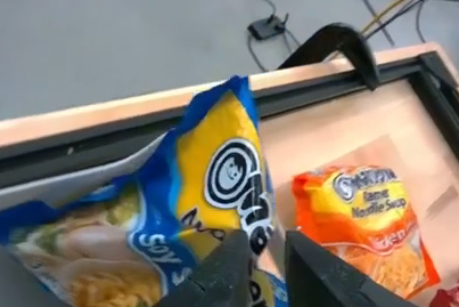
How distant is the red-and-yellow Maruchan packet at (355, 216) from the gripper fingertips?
0.161 metres
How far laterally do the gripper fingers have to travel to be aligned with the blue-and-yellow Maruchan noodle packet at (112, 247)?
0.056 metres to the left
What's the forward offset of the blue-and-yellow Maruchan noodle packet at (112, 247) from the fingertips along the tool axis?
0.026 metres
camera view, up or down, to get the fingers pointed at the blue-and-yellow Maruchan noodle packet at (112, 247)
down
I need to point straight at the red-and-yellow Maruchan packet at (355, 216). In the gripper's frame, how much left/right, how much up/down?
0.073 metres to the right and 0.053 metres down
